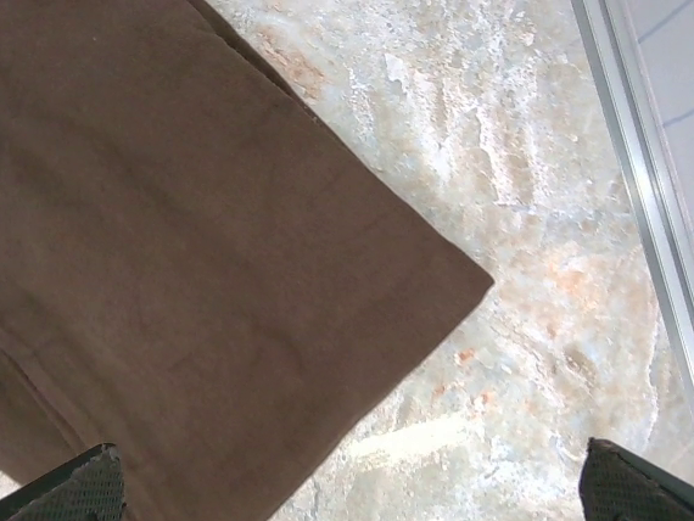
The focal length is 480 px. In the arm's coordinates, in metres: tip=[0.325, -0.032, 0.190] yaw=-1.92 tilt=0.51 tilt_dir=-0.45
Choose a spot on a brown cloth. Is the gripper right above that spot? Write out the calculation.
Brown cloth: at (188, 285)
Where the gripper would land: (332, 372)
Error right in the image ≈ -0.079 m
Error up in the image ≈ 0.049 m
Image right, in the arm's axes = (cos(yaw), sin(yaw)) = (cos(-1.92), sin(-1.92)) = (-0.342, -0.940)
Image up, in the arm's axes = (-sin(yaw), cos(yaw)) = (0.940, -0.342)
Move = error right × image right + error up × image up = -0.079 × (-0.342, -0.940) + 0.049 × (0.940, -0.342) = (0.073, 0.058) m
New position = tip + move = (0.325, -0.032) + (0.073, 0.058) = (0.398, 0.026) m
Distance to move = √(0.073² + 0.058²) = 0.093 m
Lined up (within 0.02 m)? 0.093 ≥ 0.02, so no
